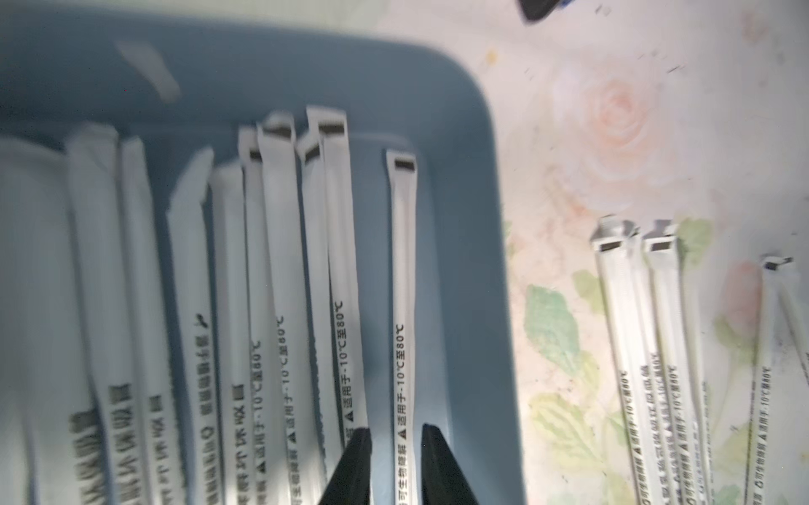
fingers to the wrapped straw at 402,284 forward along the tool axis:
1.9 inches
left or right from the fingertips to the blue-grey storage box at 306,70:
left
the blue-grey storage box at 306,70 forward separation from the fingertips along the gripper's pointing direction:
1.9 inches
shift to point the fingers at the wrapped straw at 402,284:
right 0.1 inches; up 1.0 inches
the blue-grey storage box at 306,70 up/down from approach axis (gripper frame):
up 4.0 inches
